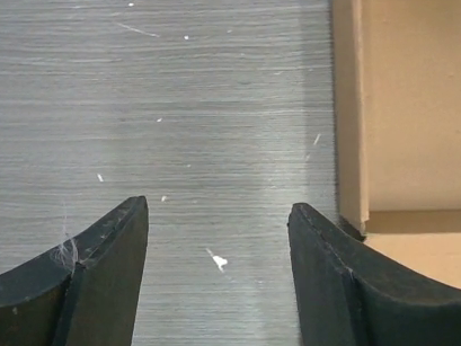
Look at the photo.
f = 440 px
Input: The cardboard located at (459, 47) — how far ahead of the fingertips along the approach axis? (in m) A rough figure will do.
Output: ~0.21 meters
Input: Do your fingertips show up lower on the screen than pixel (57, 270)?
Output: no
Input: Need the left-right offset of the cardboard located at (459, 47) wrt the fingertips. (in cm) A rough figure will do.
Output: 20 centimeters right
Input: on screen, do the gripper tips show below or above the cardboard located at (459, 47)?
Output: below
